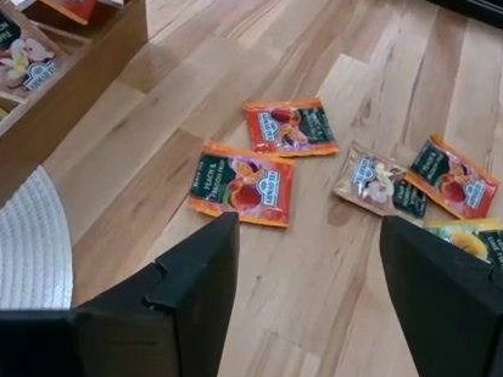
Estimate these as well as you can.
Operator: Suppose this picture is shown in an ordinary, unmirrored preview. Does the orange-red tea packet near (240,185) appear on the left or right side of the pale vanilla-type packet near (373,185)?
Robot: Left
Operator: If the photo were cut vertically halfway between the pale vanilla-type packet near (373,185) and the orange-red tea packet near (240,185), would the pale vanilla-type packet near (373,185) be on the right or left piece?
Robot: Right
